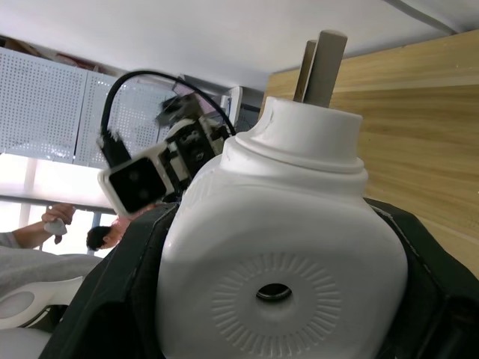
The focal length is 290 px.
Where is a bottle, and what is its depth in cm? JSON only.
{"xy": [281, 265], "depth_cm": 6.4}
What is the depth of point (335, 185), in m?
0.07
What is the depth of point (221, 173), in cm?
7.4
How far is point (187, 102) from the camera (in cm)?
23.8
